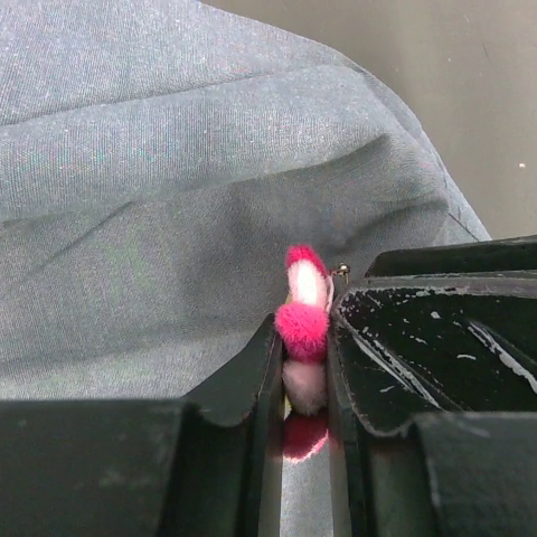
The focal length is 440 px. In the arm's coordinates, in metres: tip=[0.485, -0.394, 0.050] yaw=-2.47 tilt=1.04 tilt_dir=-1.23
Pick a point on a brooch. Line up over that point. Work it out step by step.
Brooch: pixel (303, 322)
Where the gripper would land: (306, 325)
Gap right in the picture ≈ -0.016 m
Gap up in the picture ≈ 0.002 m
Picture right, in the arm's axes = (cos(yaw), sin(yaw)) = (cos(-2.47), sin(-2.47)) = (-0.783, -0.622)
Picture up, in the arm's axes = (-sin(yaw), cos(yaw)) = (0.622, -0.783)
Move = gap right × picture right + gap up × picture up = -0.016 × (-0.783, -0.622) + 0.002 × (0.622, -0.783) = (0.014, 0.008) m
Goal = tip + move = (0.485, -0.394) + (0.014, 0.008) = (0.499, -0.386) m
Length of the move = √(0.014² + 0.008²) = 0.016 m
Lined up before the move (within 0.02 m)? 0.016 < 0.02, so yes
